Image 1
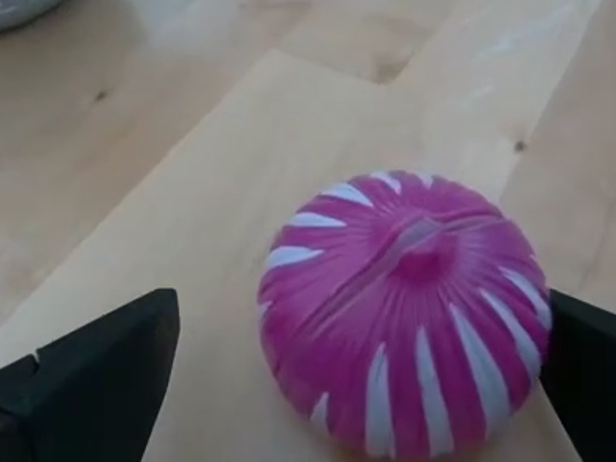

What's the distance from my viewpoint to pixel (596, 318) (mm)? Pixel (596, 318) sits about 88 millimetres away.
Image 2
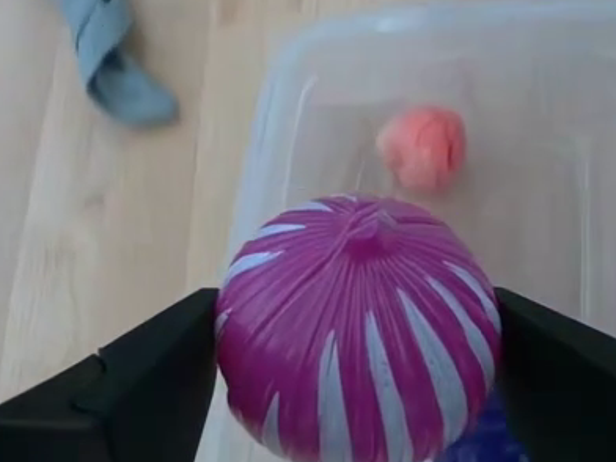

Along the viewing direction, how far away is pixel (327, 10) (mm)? The depth is 221 millimetres.
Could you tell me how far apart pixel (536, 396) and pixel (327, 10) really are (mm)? I'd say 186 millimetres.
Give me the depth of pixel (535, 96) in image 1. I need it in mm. Around 158 millimetres.
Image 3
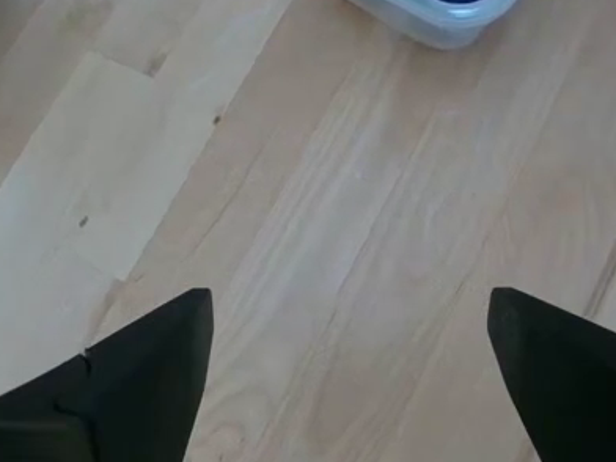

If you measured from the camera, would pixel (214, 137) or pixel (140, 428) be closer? Pixel (140, 428), it seems.
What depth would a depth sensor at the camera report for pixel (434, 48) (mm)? Maybe 243 millimetres.
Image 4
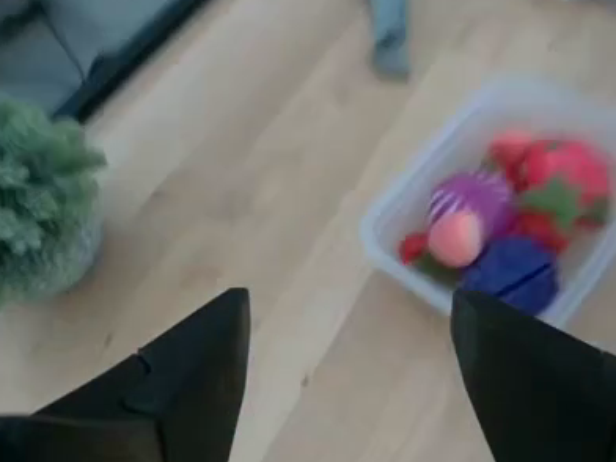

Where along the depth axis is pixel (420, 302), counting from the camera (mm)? It's about 322 millimetres away.
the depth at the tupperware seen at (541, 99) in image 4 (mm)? 335 millimetres.
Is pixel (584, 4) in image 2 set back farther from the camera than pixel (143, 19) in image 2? no
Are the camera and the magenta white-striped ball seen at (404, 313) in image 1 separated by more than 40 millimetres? yes
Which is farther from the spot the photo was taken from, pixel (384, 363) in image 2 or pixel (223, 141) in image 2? Pixel (223, 141) in image 2 is further away.
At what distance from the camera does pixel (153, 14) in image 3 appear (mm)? The depth is 276 millimetres.
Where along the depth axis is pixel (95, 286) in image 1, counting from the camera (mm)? Pixel (95, 286) in image 1 sits about 132 millimetres away.
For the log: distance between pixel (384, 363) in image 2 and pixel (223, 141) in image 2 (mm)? ~160 millimetres
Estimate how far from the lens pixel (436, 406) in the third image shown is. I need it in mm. Roughly 209 millimetres from the viewpoint.
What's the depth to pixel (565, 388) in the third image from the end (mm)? The camera is 78 millimetres from pixel (565, 388) in the third image from the end.
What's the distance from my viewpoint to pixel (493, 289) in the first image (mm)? 82 millimetres from the camera.
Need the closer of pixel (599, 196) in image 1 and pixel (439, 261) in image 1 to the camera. Pixel (439, 261) in image 1, I think.
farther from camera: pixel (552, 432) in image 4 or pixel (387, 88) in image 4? Pixel (387, 88) in image 4, I'd say.
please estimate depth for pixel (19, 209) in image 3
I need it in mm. It's about 262 millimetres away.
